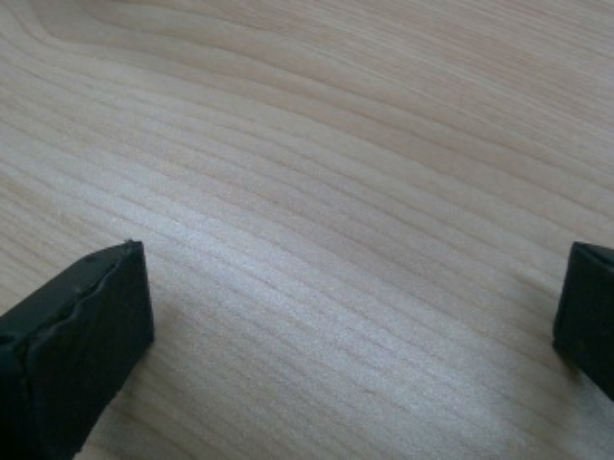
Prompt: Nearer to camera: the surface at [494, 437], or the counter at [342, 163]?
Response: the surface at [494, 437]

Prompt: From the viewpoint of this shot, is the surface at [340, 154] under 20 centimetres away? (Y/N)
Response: Y

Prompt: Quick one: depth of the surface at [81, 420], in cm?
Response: 6.3 centimetres

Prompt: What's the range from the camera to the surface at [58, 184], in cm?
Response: 11.5 centimetres

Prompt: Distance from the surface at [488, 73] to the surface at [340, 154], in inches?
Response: 2.2 inches

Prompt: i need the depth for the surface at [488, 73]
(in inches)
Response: 5.1 inches

